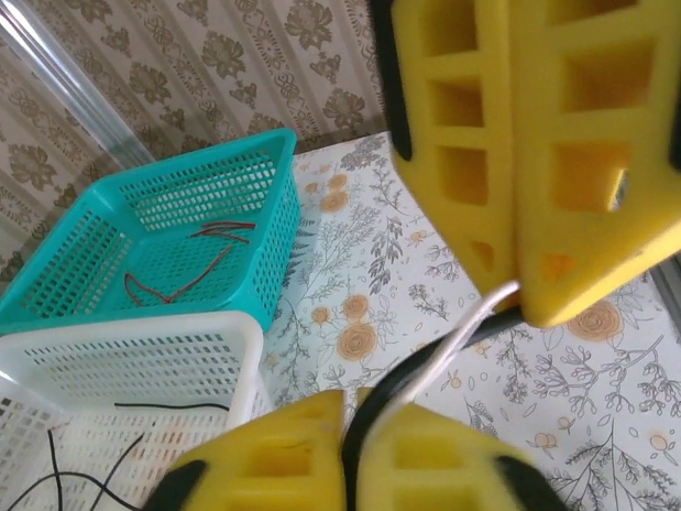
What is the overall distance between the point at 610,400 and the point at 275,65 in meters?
0.582

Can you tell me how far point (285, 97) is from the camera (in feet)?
2.193

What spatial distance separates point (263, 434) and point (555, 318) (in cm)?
5.2

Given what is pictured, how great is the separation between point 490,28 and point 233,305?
1.094 ft

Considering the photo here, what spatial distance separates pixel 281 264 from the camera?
1.585 feet

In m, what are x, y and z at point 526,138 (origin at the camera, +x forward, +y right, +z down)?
(0.061, 0.027, -0.017)

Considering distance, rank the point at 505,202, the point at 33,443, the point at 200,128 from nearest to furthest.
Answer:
the point at 505,202 < the point at 33,443 < the point at 200,128

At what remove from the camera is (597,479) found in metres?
0.273

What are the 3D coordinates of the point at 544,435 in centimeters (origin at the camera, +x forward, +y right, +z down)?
(30.1, 14.4, 12.8)

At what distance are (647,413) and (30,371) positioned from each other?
56.3 cm

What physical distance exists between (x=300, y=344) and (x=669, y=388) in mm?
302

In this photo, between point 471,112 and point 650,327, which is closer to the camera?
point 471,112

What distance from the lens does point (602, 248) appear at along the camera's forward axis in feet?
0.193

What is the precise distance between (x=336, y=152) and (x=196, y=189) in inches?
8.19

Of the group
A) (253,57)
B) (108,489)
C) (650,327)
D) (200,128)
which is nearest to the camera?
(650,327)

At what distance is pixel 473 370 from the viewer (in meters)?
0.350

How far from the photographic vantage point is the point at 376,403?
0.073m

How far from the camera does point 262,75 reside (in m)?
0.645

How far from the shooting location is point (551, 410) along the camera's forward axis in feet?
1.015

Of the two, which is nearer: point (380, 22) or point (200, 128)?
point (380, 22)

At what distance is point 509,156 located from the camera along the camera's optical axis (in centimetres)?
6.4

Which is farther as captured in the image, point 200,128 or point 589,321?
point 200,128

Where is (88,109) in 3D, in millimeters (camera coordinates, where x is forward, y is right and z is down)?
(699, -413, -239)
